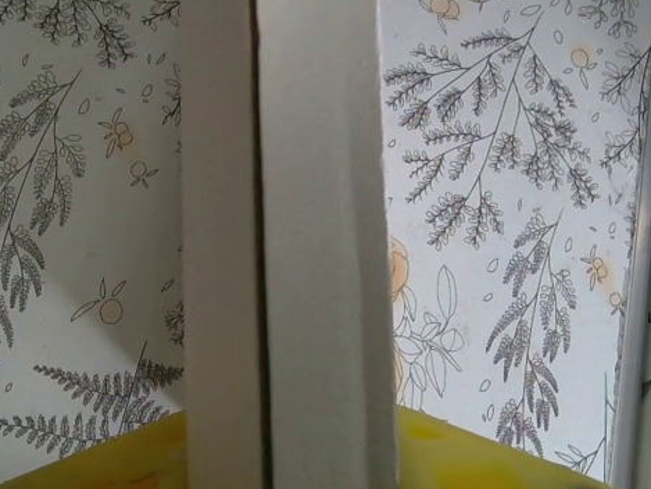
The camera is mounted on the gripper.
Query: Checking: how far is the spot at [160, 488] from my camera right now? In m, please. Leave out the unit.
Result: 0.066
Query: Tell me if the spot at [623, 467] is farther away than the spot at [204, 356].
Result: Yes.
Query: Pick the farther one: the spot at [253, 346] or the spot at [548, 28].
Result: spot at [548, 28]
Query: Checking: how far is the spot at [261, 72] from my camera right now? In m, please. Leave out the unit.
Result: 0.063
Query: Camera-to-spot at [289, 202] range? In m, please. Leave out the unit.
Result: 0.063
